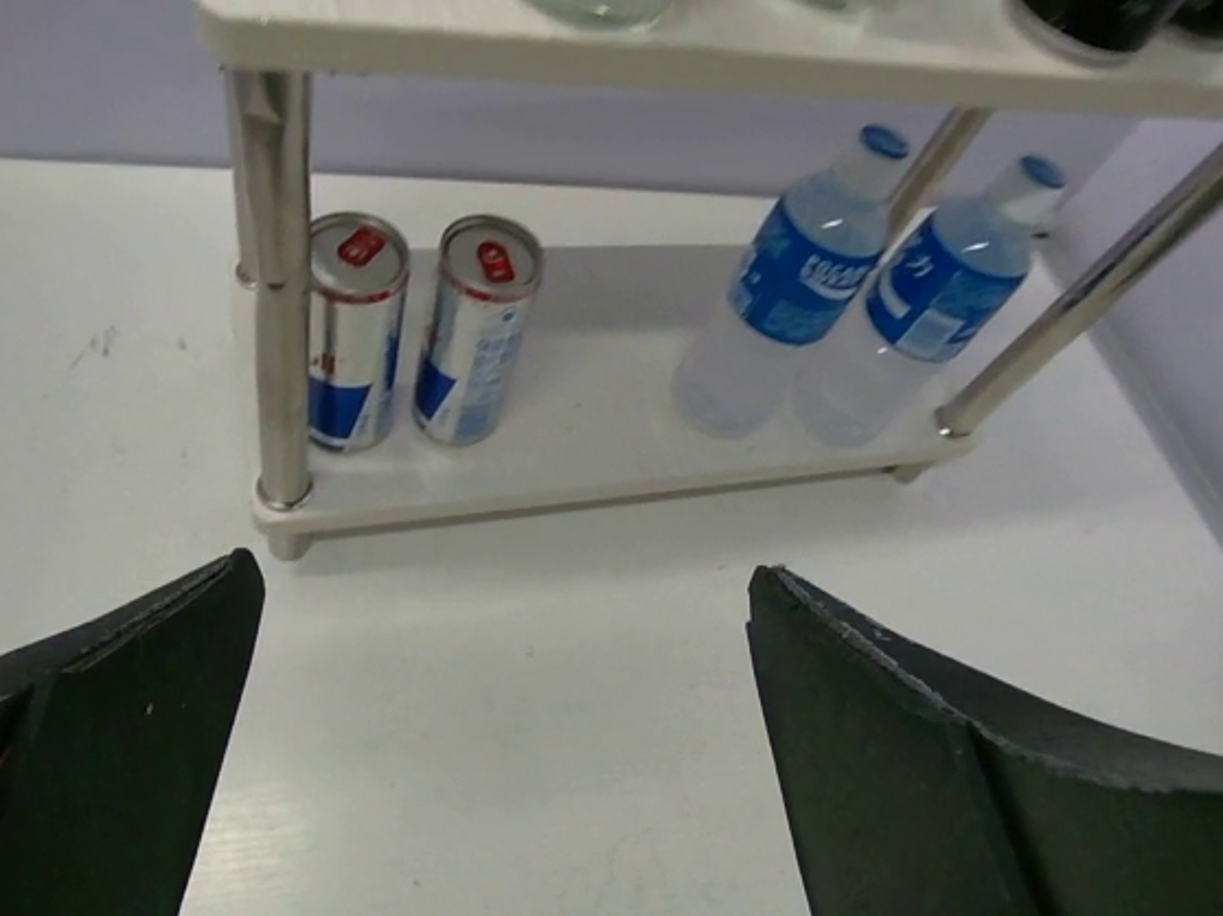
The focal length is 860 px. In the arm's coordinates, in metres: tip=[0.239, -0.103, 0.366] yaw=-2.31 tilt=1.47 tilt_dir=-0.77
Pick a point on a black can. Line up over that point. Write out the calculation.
Black can: pixel (1092, 3)
Where the gripper would land: (356, 883)
Offset right in the picture ≈ 0.202 m
Offset up in the picture ≈ 0.245 m
Picture right, in the arm's axes = (cos(yaw), sin(yaw)) = (cos(-2.31), sin(-2.31)) = (-0.674, -0.739)
Picture up, in the arm's axes = (-sin(yaw), cos(yaw)) = (0.739, -0.674)
Move = offset right * picture right + offset up * picture up = 0.202 * (-0.674, -0.739) + 0.245 * (0.739, -0.674) = (0.045, -0.314) m
Target = tip + move = (0.239, -0.103) + (0.045, -0.314) = (0.284, -0.417) m
Distance to move = sqrt(0.045^2 + (-0.314)^2) = 0.317 m
Lined up to begin with (within 0.02 m)? 0.317 >= 0.02, so no
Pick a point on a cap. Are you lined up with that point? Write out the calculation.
Cap: pixel (1029, 189)
Where the gripper would land: (356, 883)
Offset right in the picture ≈ 0.272 m
Offset up in the picture ≈ 0.285 m
Picture right, in the arm's axes = (cos(yaw), sin(yaw)) = (cos(-2.31), sin(-2.31)) = (-0.674, -0.739)
Picture up, in the arm's axes = (-sin(yaw), cos(yaw)) = (0.739, -0.674)
Move = offset right * picture right + offset up * picture up = 0.272 * (-0.674, -0.739) + 0.285 * (0.739, -0.674) = (0.027, -0.393) m
Target = tip + move = (0.239, -0.103) + (0.027, -0.393) = (0.266, -0.496) m
Distance to move = sqrt(0.027^2 + (-0.393)^2) = 0.394 m
Lined up (within 0.02 m)? 0.394 >= 0.02, so no
